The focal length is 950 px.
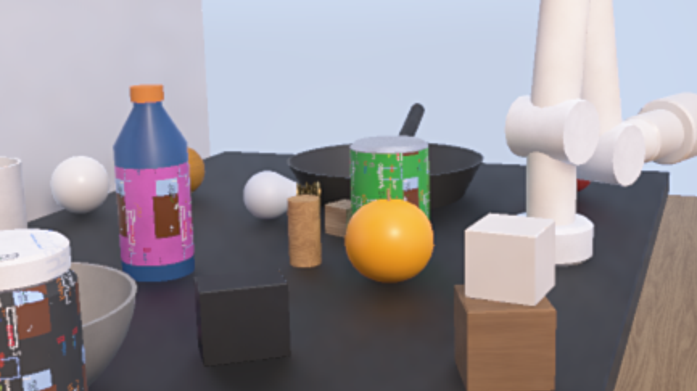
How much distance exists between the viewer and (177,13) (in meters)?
1.407

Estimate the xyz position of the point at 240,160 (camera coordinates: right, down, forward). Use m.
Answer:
(-0.162, -0.053, 1.417)

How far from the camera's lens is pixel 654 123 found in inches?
37.49

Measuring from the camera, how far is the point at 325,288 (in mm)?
817

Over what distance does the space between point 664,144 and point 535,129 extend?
0.186m

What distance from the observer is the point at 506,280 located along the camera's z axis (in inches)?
23.65

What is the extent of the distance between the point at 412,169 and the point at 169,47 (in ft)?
2.130

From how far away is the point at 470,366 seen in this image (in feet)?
1.962

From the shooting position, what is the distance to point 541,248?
60.0 cm

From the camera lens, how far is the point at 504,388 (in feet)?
1.976

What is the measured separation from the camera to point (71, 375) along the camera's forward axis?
0.452 m

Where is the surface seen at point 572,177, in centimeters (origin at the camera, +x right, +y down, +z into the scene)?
(20.4, -1.6, 86.2)

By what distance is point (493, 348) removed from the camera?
59.6 centimetres

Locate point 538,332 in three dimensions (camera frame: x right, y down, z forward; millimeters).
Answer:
(119, 85, 595)
